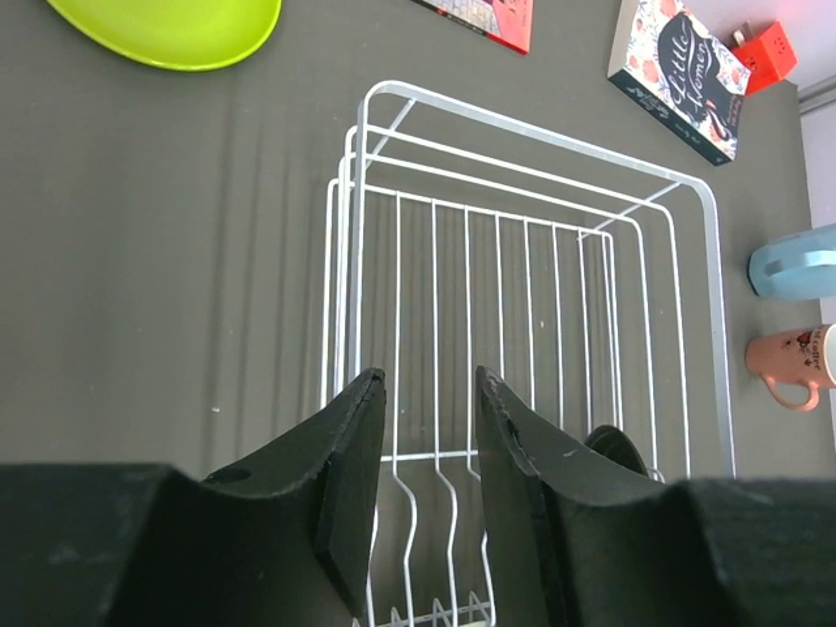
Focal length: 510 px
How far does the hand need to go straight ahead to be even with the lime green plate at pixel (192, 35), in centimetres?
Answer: 26.8 cm
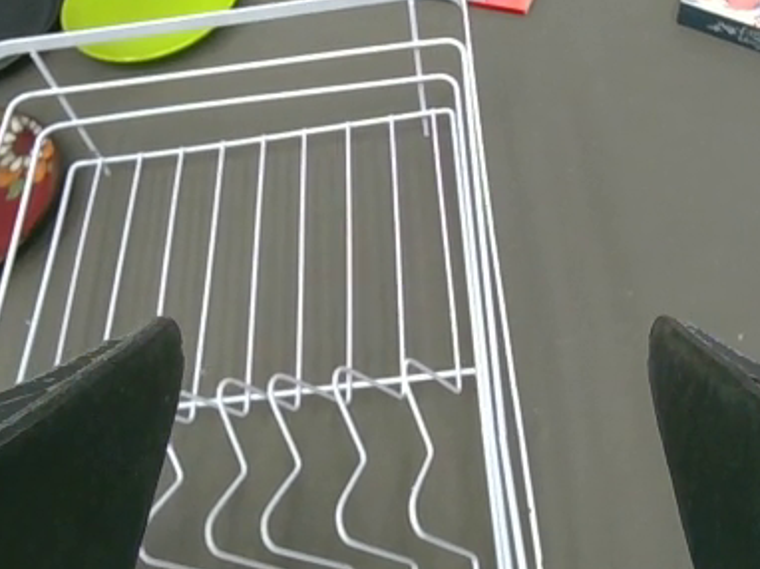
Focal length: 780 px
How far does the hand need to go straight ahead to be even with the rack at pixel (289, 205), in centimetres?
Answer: 27.3 cm
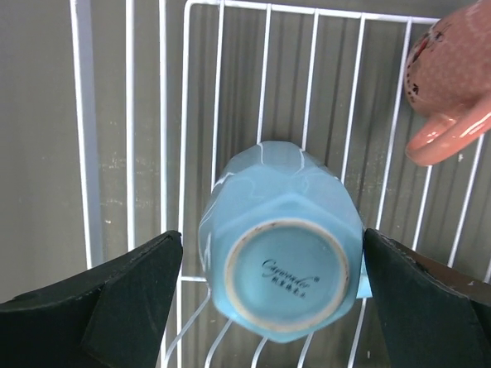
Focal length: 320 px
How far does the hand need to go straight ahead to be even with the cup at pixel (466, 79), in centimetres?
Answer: 5.8 cm
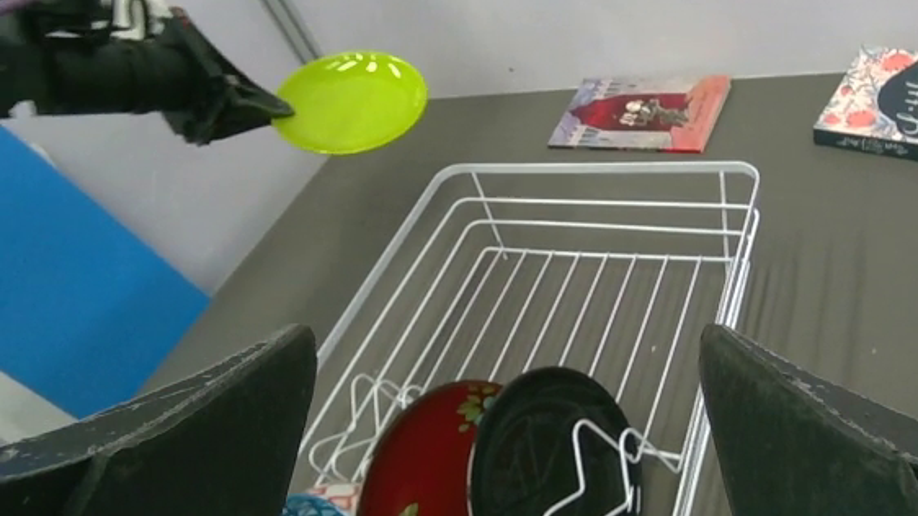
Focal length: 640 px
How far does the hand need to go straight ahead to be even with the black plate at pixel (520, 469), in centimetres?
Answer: 7.0 cm
